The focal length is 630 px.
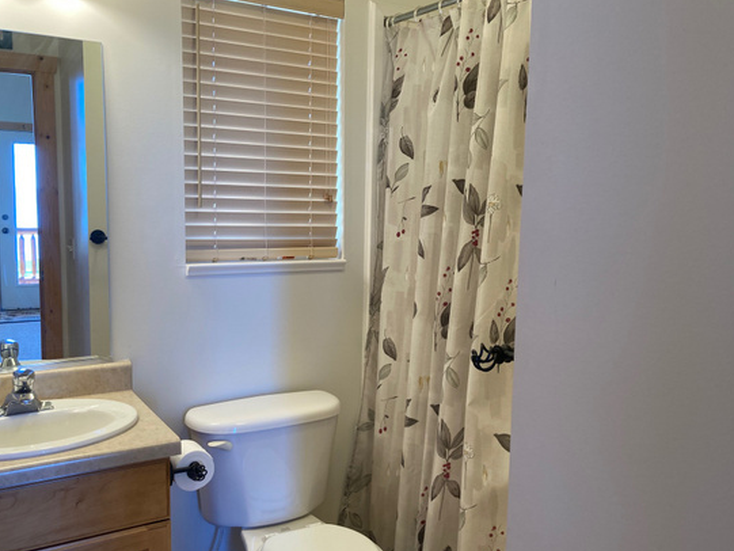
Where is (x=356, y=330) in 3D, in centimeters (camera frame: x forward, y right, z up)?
(247, -4, -22)

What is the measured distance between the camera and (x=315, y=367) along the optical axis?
2403 mm

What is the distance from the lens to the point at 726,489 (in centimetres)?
49

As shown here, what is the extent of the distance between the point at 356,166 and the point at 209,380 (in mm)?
952

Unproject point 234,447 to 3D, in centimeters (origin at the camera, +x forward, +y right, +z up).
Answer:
(203, -43, -55)

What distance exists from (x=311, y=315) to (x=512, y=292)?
873 mm

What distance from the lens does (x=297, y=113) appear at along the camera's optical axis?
2.30 metres

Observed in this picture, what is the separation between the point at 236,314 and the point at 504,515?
3.63 feet

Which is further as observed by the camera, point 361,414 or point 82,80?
point 361,414

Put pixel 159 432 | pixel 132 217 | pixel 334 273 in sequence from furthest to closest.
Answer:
pixel 334 273 → pixel 132 217 → pixel 159 432

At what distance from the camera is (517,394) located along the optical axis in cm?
72

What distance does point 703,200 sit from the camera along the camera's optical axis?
51 cm

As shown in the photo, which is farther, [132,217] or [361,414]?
[361,414]

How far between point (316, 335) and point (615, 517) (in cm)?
186

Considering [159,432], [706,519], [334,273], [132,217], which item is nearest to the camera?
[706,519]

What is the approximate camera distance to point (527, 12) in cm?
170

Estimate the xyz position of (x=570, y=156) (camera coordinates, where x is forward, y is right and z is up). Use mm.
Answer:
(645, 211, 123)

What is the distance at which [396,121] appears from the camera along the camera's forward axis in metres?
2.28

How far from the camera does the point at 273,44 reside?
222 cm

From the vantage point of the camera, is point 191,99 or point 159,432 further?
point 191,99

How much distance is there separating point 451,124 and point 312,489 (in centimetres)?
133

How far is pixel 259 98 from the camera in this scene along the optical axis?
2220 mm

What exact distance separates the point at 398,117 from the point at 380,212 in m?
0.36
